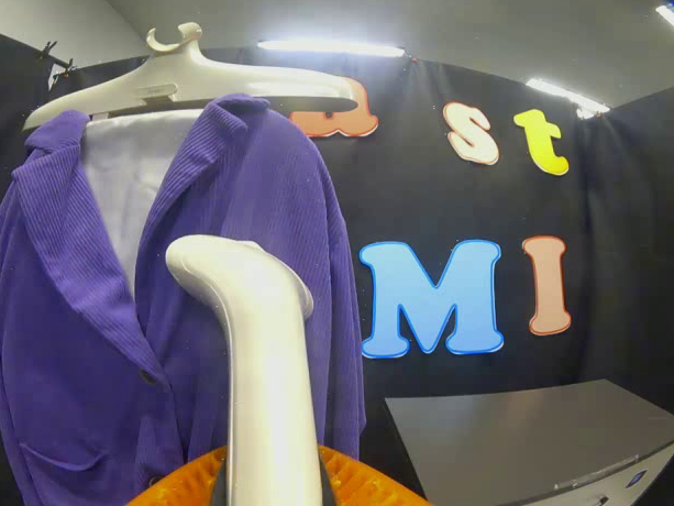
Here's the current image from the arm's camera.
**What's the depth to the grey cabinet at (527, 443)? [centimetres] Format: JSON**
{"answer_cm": 37.8}

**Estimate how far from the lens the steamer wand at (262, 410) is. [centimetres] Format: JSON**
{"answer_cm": 10.8}

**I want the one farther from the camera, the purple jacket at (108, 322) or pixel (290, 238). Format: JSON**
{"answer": "pixel (290, 238)"}

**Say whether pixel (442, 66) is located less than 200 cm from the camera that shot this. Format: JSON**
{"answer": true}

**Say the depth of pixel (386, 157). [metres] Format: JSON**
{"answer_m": 0.905}

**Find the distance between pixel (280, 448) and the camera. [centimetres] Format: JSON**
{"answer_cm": 9.8}

